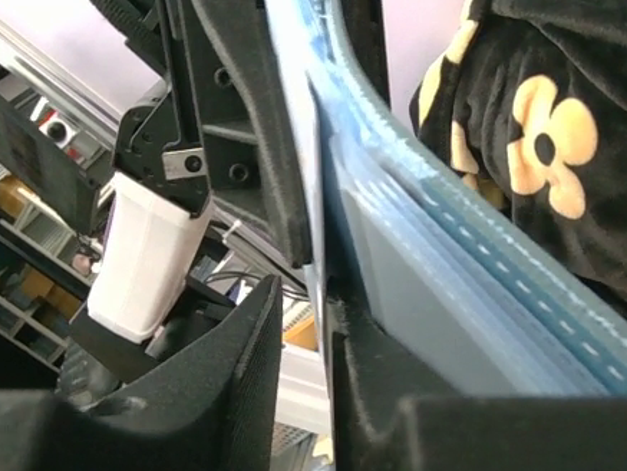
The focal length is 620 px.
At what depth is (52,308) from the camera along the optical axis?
4774 millimetres

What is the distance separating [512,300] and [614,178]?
399 millimetres

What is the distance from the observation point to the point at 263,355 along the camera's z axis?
114mm

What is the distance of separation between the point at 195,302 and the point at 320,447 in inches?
18.64

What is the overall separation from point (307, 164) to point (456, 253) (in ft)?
0.147

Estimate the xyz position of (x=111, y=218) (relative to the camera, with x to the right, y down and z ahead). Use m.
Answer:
(-0.131, -0.011, 0.404)

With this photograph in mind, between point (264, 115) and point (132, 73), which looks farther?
point (132, 73)

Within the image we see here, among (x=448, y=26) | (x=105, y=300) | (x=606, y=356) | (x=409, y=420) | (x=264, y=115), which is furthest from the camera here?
(x=448, y=26)

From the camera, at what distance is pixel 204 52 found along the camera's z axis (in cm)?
18.4

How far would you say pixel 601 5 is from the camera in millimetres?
418

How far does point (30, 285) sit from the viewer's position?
4672 mm

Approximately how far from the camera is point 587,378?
0.259 feet

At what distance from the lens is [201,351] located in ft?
0.318

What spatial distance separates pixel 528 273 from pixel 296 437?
0.999 metres

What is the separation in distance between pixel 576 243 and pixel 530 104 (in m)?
0.117

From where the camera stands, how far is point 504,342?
8.3cm

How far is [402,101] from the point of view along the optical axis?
25.39 inches

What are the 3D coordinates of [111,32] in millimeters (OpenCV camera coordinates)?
(-227, -229, 691)

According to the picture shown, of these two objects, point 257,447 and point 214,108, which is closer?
point 257,447

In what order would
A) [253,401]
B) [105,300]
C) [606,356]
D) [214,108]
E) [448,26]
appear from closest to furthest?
[606,356], [253,401], [214,108], [105,300], [448,26]

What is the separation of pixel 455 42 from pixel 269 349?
0.460m

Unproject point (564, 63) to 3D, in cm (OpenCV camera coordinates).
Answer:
(18.7, -12.8, 44.8)

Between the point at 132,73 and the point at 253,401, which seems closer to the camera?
the point at 253,401
